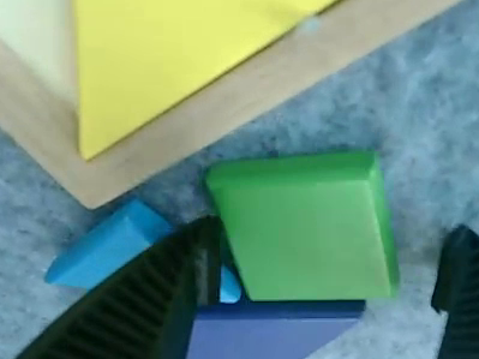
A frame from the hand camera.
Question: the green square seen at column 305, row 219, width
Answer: It's about 0.034 meters across.

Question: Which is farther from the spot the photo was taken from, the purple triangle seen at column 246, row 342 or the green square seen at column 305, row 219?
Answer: The purple triangle lies farther out.

